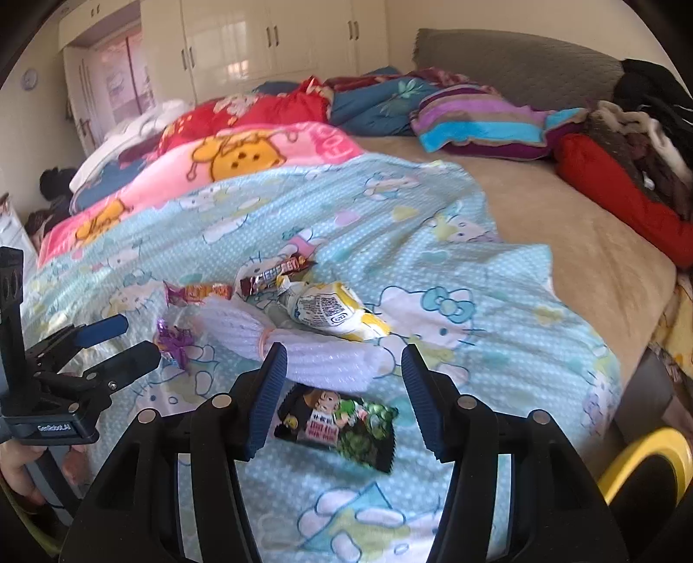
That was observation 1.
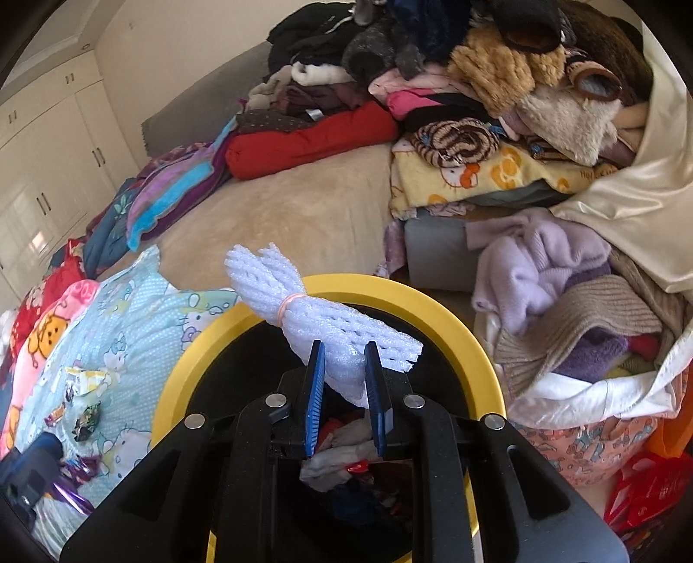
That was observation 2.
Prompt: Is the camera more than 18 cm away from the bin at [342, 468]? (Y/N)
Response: Y

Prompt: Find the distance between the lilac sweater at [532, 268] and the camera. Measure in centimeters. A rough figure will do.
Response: 32 cm

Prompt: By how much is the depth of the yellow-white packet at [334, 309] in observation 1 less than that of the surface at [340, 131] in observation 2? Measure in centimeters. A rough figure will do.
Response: 44 cm

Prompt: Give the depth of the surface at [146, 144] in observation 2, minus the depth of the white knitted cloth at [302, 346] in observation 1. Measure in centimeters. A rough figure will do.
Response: 142 cm

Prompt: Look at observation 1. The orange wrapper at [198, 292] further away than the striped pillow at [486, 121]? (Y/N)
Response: N

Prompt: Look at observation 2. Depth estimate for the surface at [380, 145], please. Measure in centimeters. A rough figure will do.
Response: 69 cm

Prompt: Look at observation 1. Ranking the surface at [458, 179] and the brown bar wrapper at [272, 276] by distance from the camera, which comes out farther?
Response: the surface at [458, 179]

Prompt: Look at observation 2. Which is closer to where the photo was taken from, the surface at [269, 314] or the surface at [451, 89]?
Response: the surface at [269, 314]

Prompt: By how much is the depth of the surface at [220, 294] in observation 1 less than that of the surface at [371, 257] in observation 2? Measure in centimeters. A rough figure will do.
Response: 37 cm

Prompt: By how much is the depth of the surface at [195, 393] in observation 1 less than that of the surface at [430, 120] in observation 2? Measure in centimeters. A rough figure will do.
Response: 35 cm

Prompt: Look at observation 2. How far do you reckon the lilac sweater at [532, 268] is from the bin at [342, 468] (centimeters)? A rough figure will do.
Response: 39 cm

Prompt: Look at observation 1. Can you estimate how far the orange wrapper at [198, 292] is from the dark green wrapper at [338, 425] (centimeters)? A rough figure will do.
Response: 20 cm

